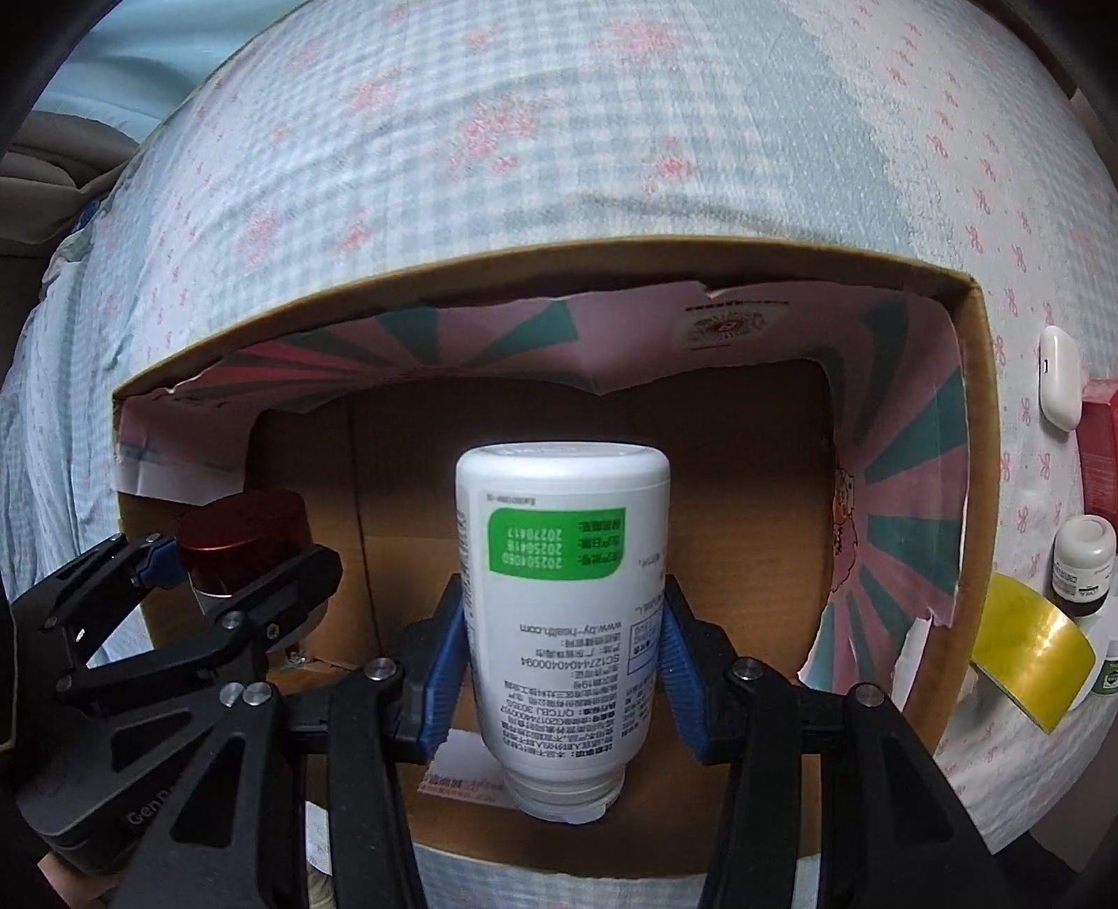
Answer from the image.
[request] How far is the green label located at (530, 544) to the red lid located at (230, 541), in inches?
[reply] 4.0 in
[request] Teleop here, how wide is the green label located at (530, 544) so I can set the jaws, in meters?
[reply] 0.013 m
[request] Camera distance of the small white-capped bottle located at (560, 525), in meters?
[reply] 0.078 m
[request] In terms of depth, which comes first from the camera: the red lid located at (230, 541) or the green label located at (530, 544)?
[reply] The green label
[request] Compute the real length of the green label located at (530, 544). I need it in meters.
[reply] 0.026 m
